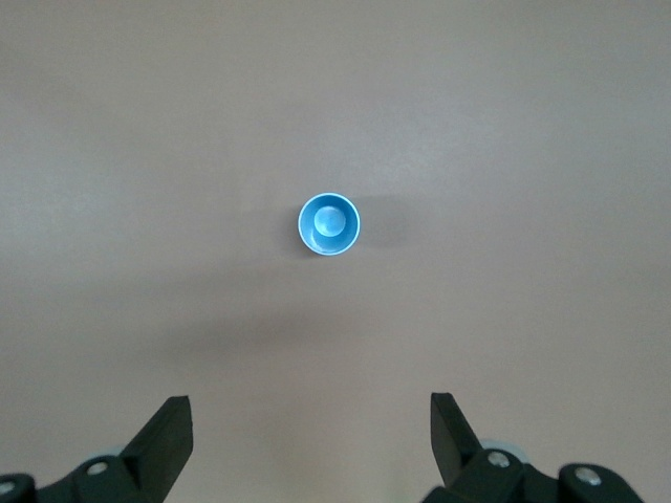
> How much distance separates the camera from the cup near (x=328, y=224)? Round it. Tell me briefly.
Along the camera's viewing axis, the cup near (x=328, y=224) is 23in out.
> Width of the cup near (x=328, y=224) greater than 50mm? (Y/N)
Y.
